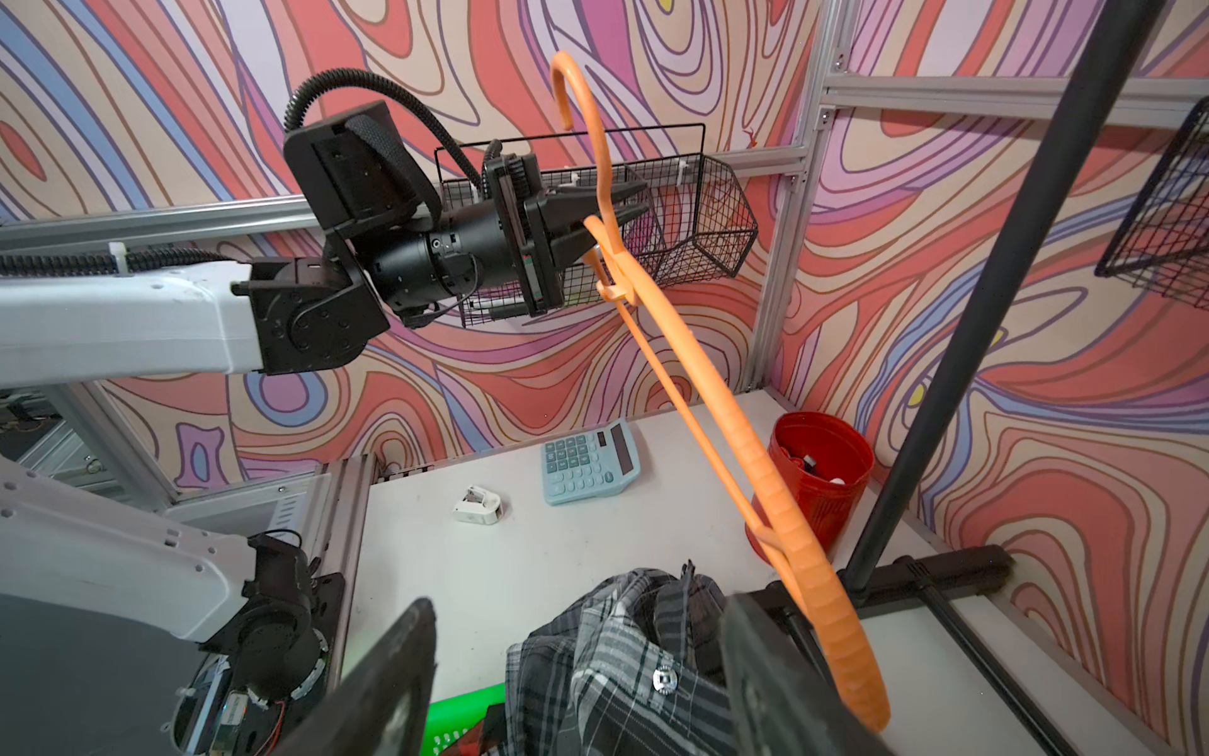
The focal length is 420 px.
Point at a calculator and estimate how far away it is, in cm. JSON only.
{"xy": [589, 465], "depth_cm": 63.7}
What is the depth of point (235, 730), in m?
0.392
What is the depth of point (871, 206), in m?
0.589
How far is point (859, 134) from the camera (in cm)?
58.3
